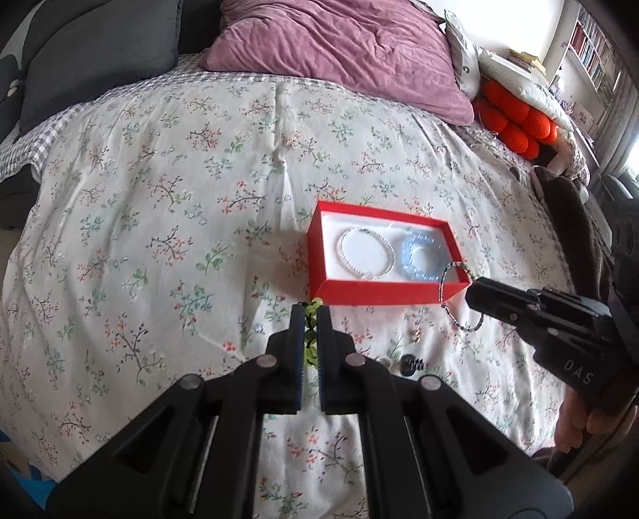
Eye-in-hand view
Q1. Please compare point <127, 394> and point <275, 237> and say which is nearer to the camera.
A1. point <127, 394>

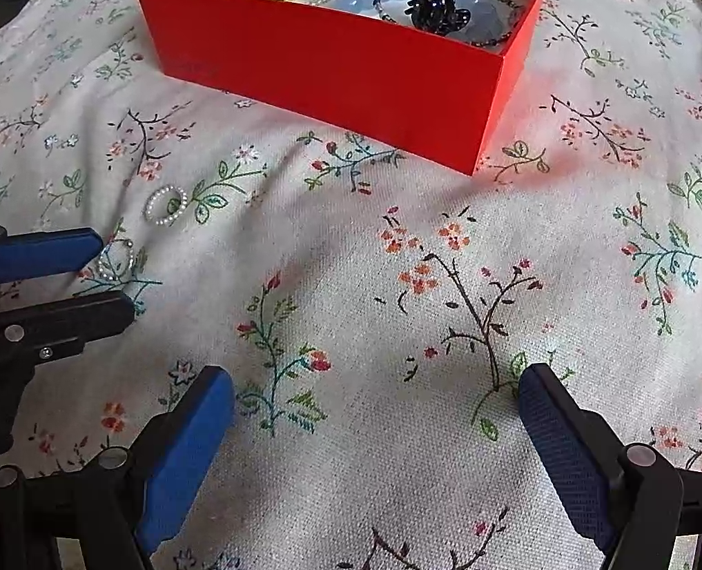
Q2. Please compare point <619, 241> and point <645, 375> and say which is nearer to the camera.
A2. point <645, 375>

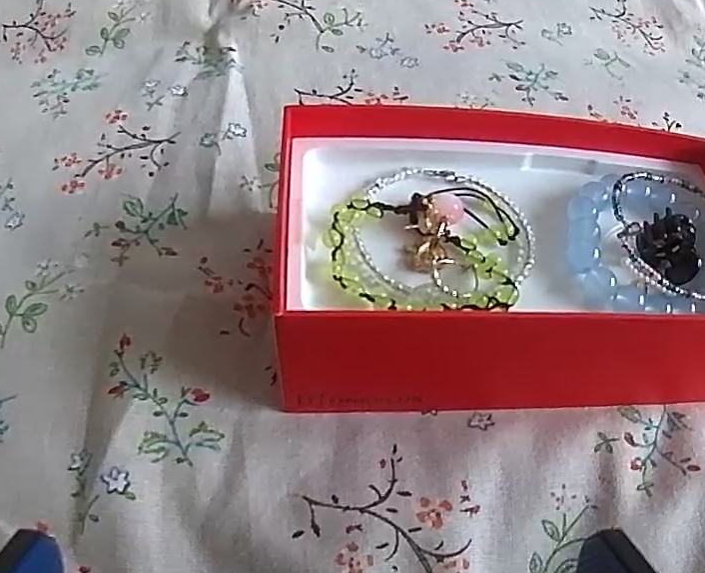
Q3. Please compare the black hair clip at <667, 245> and point <622, 71> and say which is nearer to the camera.
A3. the black hair clip at <667, 245>

